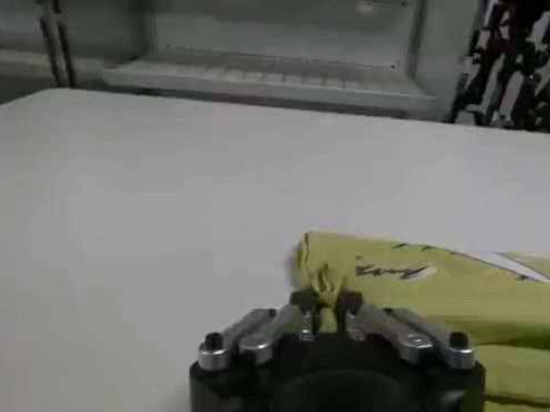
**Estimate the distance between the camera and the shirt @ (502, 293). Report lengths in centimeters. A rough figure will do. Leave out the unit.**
22

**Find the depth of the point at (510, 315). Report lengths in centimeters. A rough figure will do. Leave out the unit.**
20

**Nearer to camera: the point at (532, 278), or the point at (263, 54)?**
point at (532, 278)

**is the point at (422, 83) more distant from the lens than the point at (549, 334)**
Yes

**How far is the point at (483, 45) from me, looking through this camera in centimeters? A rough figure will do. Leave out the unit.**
113

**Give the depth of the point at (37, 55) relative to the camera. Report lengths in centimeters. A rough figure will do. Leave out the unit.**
95

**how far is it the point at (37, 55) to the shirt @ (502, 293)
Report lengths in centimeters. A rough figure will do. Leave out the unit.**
112

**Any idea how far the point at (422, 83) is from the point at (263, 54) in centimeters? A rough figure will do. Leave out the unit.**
55

